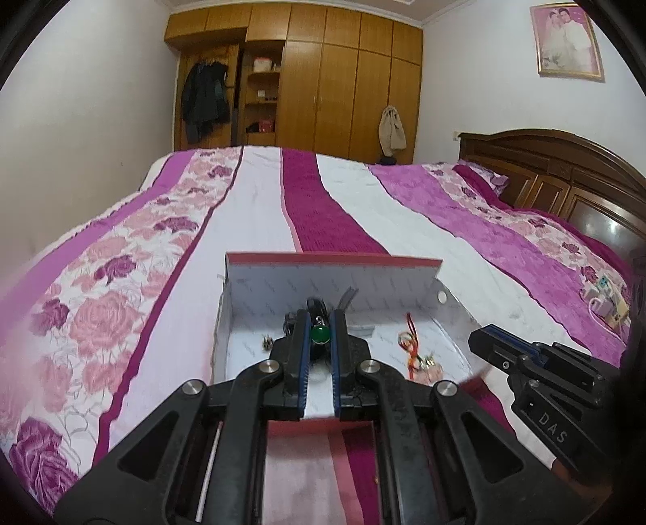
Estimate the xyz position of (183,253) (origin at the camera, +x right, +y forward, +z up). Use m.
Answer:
(-0.237, 0.392, 0.006)

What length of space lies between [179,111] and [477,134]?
327.0 cm

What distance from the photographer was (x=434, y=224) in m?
0.716

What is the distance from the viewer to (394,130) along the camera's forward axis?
2370 millimetres

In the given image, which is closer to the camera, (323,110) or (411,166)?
(411,166)

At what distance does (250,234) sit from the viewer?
19.89 inches

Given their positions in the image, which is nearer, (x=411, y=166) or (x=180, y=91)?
(x=411, y=166)

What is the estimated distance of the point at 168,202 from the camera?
2.175 ft

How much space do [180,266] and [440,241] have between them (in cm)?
58.4

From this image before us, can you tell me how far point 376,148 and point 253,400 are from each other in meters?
2.830

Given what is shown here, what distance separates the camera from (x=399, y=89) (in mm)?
2208

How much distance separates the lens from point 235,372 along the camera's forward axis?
21.1 cm

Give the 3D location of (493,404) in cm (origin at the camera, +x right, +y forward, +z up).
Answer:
(18.7, 18.0, -15.8)

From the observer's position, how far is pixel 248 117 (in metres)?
2.533

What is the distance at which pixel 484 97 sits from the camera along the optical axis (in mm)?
1380

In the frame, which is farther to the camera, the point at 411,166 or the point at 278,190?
the point at 411,166

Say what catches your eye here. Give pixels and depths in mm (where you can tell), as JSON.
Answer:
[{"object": "green bead earring", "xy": [320, 334], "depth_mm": 115}, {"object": "pink box", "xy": [331, 278], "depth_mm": 288}, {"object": "wooden headboard", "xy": [565, 177]}]

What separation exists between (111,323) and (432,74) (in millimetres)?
3111
